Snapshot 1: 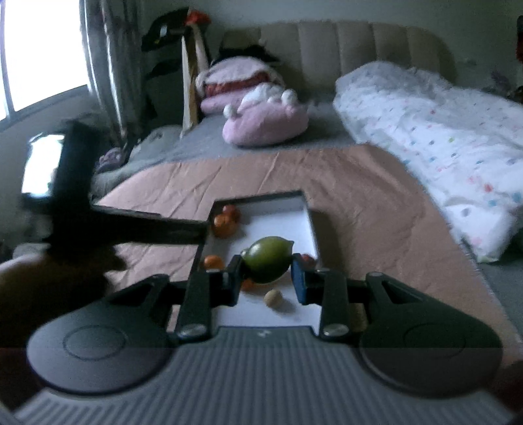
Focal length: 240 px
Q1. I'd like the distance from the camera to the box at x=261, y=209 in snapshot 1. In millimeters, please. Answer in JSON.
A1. {"value_mm": 476}

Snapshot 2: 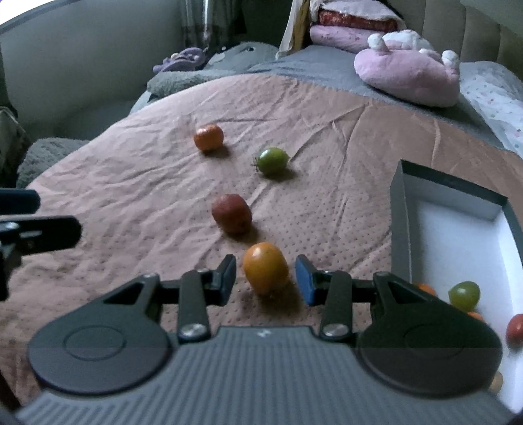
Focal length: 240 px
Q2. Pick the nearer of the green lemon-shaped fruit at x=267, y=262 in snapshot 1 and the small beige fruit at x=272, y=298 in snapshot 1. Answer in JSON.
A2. {"value": "green lemon-shaped fruit"}

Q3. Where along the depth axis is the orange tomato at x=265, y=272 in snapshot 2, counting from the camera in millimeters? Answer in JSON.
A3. {"value_mm": 163}

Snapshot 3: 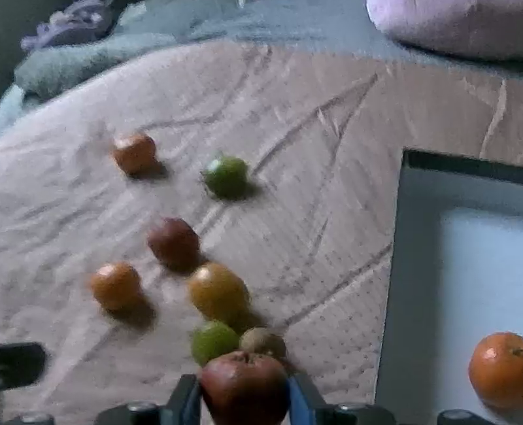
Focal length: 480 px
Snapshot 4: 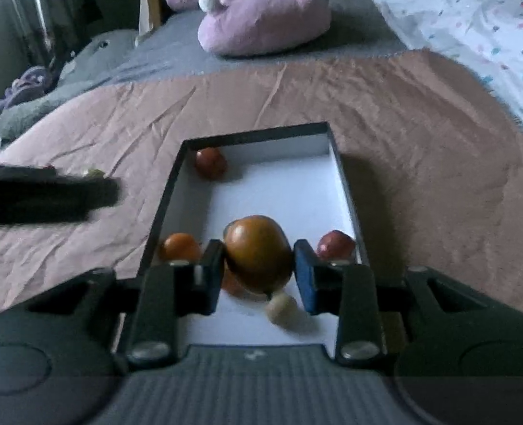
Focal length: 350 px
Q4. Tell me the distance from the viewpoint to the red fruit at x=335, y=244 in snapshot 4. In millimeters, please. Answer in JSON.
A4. {"value_mm": 286}

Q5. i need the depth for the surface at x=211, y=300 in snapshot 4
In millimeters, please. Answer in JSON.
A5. {"value_mm": 102}

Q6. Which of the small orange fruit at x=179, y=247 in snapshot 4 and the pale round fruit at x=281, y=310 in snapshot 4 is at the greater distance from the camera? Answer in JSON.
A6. {"value": "small orange fruit"}

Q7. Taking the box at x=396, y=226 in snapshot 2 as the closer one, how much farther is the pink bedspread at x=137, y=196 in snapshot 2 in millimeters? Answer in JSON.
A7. {"value_mm": 39}

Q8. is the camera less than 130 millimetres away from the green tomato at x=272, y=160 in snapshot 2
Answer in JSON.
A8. {"value": false}

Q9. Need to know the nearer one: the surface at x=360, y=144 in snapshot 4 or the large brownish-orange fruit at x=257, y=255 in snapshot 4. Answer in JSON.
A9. {"value": "large brownish-orange fruit at x=257, y=255 in snapshot 4"}

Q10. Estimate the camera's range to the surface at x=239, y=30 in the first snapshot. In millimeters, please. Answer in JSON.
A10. {"value_mm": 1691}

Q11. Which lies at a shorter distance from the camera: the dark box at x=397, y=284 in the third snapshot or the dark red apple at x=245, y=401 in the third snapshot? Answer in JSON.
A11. {"value": "dark red apple"}

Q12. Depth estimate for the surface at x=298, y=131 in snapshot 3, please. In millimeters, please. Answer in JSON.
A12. {"value_mm": 474}

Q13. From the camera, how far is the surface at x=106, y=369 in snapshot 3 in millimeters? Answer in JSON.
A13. {"value_mm": 258}

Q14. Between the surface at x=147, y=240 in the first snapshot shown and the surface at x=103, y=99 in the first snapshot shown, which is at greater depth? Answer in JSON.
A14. {"value": "surface at x=103, y=99 in the first snapshot shown"}

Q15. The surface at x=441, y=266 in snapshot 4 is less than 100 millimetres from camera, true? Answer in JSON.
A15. {"value": false}

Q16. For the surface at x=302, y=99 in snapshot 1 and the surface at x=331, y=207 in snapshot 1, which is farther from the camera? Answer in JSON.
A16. {"value": "surface at x=302, y=99 in snapshot 1"}

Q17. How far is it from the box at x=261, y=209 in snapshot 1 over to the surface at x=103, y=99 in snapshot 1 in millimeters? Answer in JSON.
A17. {"value_mm": 1583}

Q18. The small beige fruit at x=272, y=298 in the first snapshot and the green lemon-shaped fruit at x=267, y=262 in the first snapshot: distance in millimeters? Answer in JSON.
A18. {"value_mm": 173}

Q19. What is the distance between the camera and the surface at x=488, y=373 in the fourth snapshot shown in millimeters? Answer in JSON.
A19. {"value_mm": 47}

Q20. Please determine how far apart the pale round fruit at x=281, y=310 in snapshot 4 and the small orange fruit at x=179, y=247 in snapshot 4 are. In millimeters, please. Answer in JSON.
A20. {"value_mm": 109}

